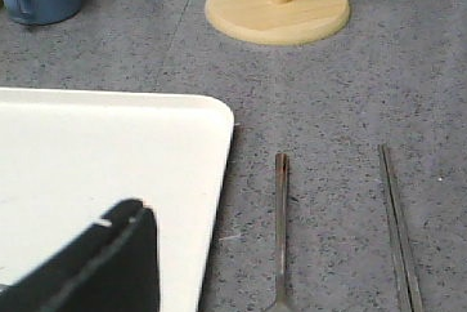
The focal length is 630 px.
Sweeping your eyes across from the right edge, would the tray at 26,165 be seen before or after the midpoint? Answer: after
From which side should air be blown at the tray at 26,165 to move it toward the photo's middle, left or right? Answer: left
